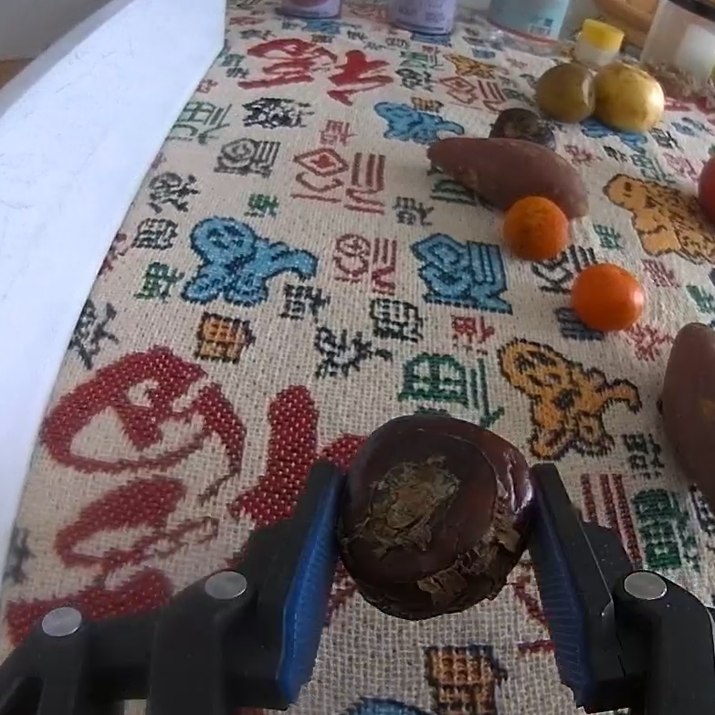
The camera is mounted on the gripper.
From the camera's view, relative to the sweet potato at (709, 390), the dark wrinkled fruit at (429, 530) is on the left.
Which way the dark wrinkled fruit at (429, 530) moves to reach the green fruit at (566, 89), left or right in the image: right.
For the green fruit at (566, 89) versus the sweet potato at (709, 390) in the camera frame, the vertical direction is up.
